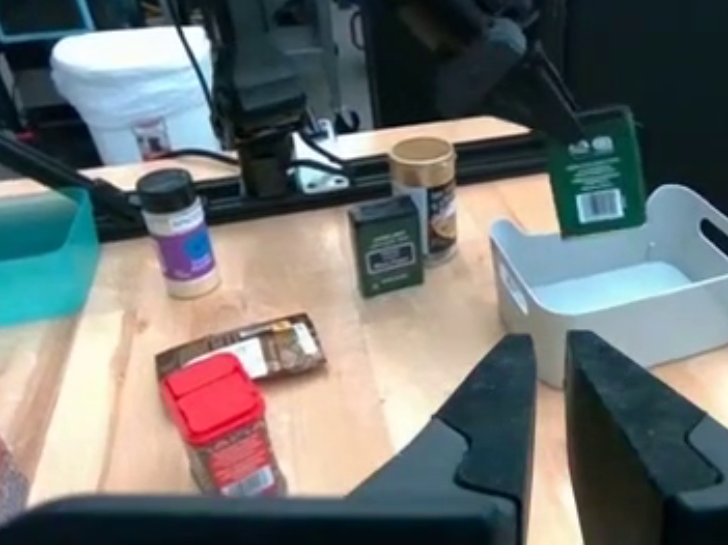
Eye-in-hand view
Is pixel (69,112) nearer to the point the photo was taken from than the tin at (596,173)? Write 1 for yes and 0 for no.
0

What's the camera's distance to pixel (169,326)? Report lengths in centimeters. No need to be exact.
Around 61 cm

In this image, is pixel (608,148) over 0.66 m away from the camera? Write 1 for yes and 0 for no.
0

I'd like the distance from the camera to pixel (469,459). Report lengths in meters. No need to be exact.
Around 0.06 m

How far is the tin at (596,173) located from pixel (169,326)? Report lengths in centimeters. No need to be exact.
Around 39 cm

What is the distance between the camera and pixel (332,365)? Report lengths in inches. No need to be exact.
Around 22 in

